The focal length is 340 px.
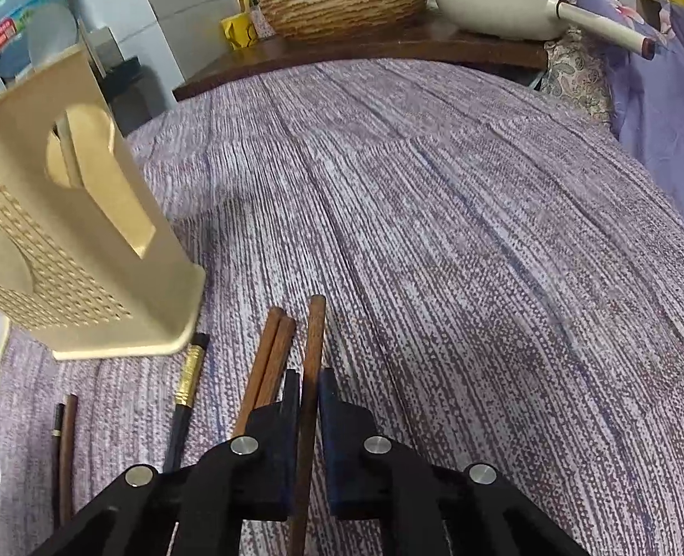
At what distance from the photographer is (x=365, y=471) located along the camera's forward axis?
6.7 centimetres

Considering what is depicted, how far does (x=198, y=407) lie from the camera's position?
5.62 inches

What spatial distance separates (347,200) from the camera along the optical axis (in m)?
0.22

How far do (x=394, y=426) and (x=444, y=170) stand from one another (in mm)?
174

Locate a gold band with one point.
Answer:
(188, 395)

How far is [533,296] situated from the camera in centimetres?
14.9

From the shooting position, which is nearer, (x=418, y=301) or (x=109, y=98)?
(x=418, y=301)

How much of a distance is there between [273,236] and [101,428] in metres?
0.15

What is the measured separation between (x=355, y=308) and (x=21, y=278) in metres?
0.17

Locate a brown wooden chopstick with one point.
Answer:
[308, 412]

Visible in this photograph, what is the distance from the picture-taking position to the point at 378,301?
16.5 cm

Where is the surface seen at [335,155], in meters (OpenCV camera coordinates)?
(-0.003, -0.096, 0.255)

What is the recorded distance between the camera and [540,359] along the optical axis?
0.13 meters

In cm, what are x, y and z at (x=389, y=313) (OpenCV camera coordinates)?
(2.2, 1.7, 16.0)

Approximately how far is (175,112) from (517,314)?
1.773 ft

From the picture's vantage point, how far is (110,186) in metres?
0.12

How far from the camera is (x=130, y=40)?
22.43 inches

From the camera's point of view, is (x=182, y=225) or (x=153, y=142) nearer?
(x=182, y=225)

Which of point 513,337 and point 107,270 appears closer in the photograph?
point 107,270
